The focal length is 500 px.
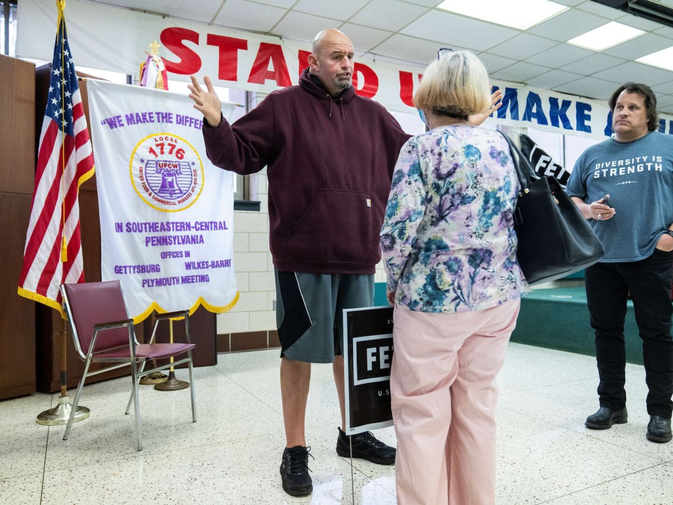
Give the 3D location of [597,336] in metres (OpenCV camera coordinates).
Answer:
(1.24, 0.40, 2.36)

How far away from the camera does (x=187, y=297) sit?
131 inches

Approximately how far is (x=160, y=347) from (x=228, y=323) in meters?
1.92

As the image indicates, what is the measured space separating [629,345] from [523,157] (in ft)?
10.0

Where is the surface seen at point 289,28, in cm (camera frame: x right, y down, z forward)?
(-43, -206, 456)

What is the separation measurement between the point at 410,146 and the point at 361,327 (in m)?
0.53

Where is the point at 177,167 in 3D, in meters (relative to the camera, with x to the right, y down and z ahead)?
(-1.06, -0.57, 3.30)

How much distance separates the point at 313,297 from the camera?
171 cm

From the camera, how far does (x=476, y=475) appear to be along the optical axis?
126cm

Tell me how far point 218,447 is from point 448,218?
1519mm

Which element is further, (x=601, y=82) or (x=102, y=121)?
(x=601, y=82)

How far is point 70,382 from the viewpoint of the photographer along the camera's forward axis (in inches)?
121

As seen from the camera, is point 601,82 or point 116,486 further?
point 601,82

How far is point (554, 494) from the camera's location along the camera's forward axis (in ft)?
5.50

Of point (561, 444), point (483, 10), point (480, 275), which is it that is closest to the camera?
point (480, 275)

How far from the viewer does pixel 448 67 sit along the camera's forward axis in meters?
1.23

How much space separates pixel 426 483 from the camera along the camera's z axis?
1209 millimetres

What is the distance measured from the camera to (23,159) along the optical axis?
2987mm

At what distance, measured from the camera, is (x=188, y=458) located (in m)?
2.02

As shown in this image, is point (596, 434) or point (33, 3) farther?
point (33, 3)

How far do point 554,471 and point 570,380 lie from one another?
156 centimetres

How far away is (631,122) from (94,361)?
2643 millimetres

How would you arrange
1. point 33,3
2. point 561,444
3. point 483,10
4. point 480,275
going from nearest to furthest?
point 480,275, point 561,444, point 33,3, point 483,10
